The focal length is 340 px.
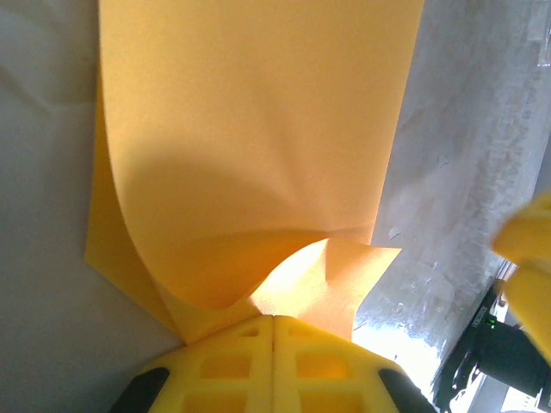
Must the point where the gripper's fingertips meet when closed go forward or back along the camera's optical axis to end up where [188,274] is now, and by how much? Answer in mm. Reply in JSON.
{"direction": "back", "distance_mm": 23}

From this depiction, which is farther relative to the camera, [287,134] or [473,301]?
[473,301]

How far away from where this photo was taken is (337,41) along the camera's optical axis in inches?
3.38

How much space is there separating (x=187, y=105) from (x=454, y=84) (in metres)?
0.142

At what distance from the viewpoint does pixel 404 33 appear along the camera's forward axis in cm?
10.8

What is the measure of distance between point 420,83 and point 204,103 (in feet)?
0.325

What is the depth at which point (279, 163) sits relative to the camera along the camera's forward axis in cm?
8.2

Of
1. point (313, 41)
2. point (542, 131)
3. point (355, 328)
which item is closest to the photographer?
point (313, 41)

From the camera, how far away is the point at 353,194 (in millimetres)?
110

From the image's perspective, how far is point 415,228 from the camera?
0.164m

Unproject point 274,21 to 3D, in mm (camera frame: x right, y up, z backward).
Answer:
(1, 39, -70)

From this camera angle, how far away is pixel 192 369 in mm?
65

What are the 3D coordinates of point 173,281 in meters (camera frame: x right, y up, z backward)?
(-0.019, -0.015, -0.068)

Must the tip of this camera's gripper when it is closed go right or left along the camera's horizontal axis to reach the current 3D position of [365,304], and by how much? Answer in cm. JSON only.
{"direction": "right", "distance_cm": 4.0}

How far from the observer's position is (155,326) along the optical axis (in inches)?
2.67

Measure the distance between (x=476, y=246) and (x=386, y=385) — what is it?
276mm

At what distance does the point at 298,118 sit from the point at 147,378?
64 mm

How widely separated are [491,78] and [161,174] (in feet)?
0.694

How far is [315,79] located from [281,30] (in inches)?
0.62

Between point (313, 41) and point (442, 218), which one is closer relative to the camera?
point (313, 41)

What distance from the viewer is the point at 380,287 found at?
5.90 inches

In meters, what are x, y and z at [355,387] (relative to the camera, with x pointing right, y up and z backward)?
(0.015, -0.031, -0.059)

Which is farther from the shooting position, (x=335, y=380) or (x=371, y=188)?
(x=371, y=188)

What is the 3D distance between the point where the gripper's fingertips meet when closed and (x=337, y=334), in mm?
42

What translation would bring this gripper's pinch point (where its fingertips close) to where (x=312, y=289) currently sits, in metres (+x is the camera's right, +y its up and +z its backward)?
(0.013, 0.009, -0.011)

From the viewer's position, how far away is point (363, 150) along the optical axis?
108mm

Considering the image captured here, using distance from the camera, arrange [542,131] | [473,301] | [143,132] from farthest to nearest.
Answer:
[542,131]
[473,301]
[143,132]
